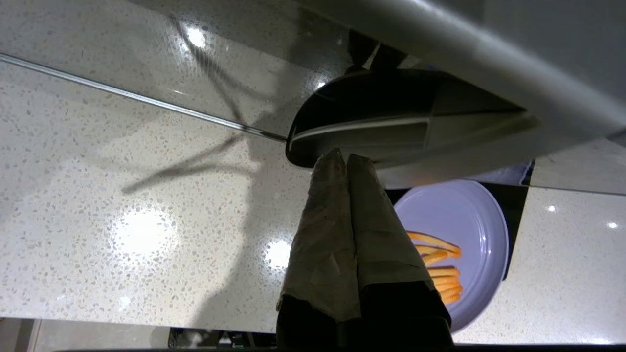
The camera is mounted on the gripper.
From the lens, the spot at pixel (x=175, y=200) is about 31.2 cm away.
The distance between the lens and the spot at pixel (x=192, y=56) is 29.8 cm.
Looking through the camera, the spot at pixel (x=86, y=26) is about 27.1 cm away.
The depth of the spot at pixel (x=150, y=84) is 29.4 cm.
The distance between the lens and the spot at pixel (x=44, y=92) is 27.3 cm.
